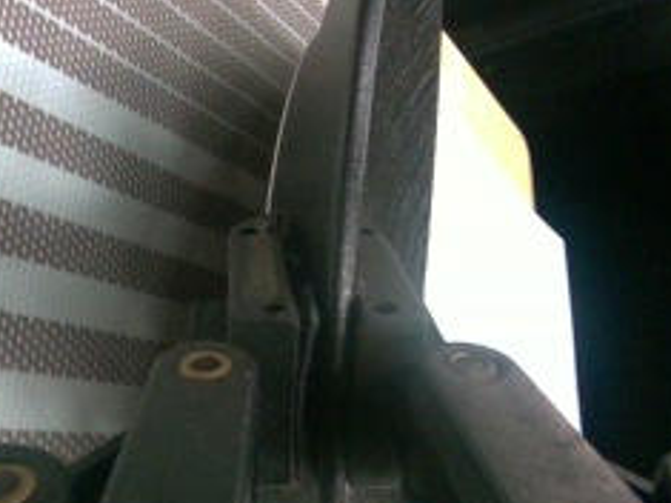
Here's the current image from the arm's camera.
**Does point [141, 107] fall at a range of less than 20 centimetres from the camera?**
Yes

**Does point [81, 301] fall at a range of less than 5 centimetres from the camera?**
No

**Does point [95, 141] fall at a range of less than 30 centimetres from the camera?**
Yes

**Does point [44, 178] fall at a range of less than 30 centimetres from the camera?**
Yes

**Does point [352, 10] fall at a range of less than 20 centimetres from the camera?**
Yes

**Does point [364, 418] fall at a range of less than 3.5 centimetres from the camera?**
No

